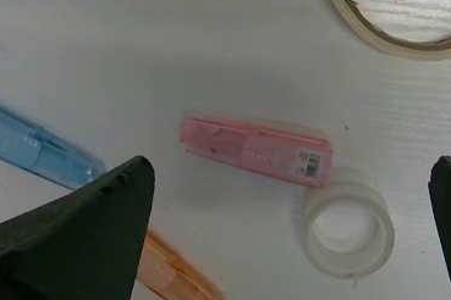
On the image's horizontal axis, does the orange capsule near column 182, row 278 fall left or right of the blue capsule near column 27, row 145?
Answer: Right
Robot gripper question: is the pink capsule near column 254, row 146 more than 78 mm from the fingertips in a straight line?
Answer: Yep
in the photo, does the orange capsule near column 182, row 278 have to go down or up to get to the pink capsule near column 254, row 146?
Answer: Up
